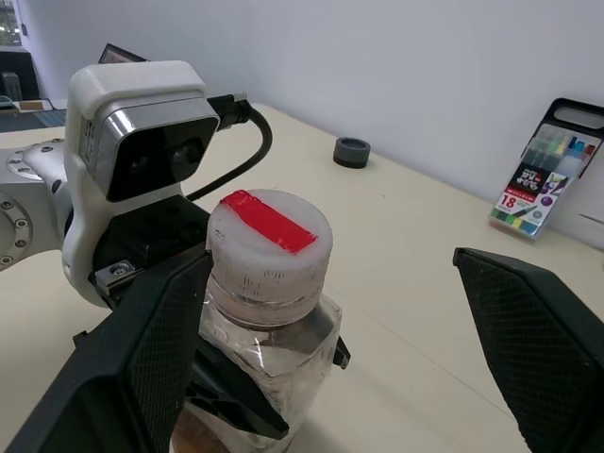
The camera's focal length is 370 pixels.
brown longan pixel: Not in this picture
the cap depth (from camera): 11.3 centimeters
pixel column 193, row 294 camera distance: 8.7 centimeters
